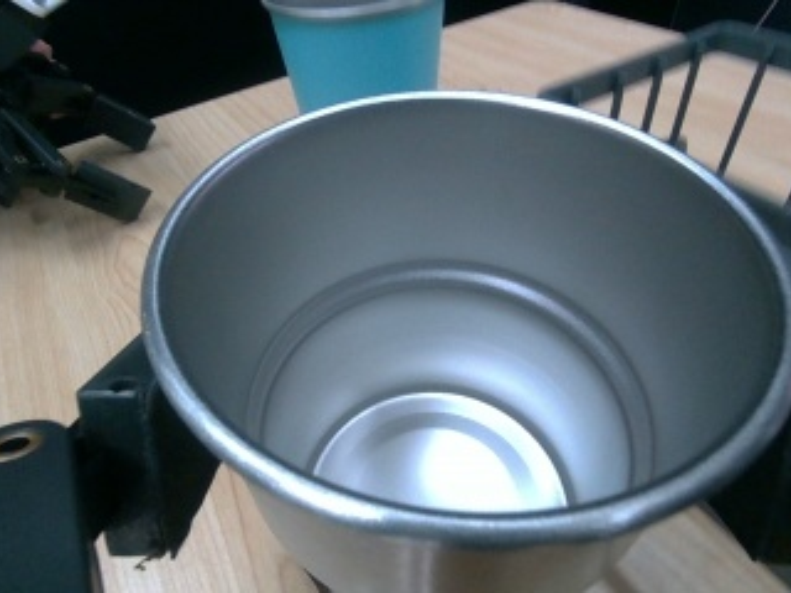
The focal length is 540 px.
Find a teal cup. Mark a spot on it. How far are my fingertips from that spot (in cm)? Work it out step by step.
Where the fingertips would meet: at (427, 327), depth ~ 11.2 cm
Teal cup: at (357, 43), depth ~ 21.8 cm
Ahead = object depth - fingertip depth = 21.8 - 11.2 = 10.6 cm
Right of the fingertips ~ -2.0 cm
Down from the fingertips ~ -11.0 cm
Distance = sqrt(ahead**2 + right**2 + down**2) = sqrt(10.6**2 + (-2.0)**2 + (-11.0)**2) = 15.4 cm
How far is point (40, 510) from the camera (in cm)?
5.3
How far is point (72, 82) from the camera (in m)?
0.350
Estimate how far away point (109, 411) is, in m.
0.066
